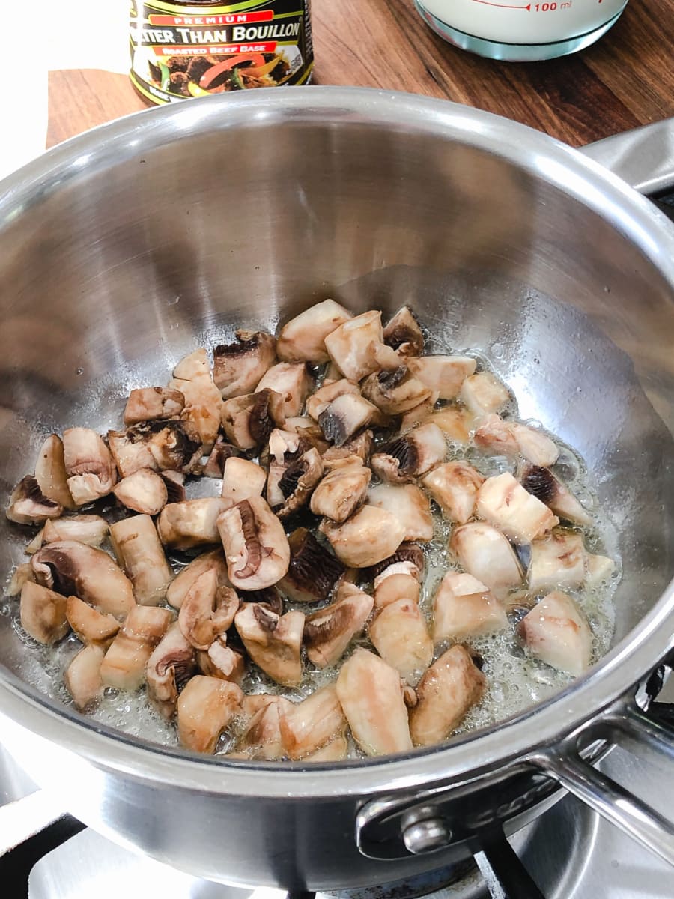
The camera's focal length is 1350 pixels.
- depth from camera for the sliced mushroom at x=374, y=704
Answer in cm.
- I'd say 38.9 cm.
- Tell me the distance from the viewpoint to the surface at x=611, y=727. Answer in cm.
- 33.7 cm from the camera.
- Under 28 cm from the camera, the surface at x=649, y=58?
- No.
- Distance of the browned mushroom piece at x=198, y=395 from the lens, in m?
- The depth is 0.493 m.
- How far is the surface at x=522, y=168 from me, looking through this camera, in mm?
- I'd say 455 mm.
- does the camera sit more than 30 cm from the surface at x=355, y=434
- Yes.
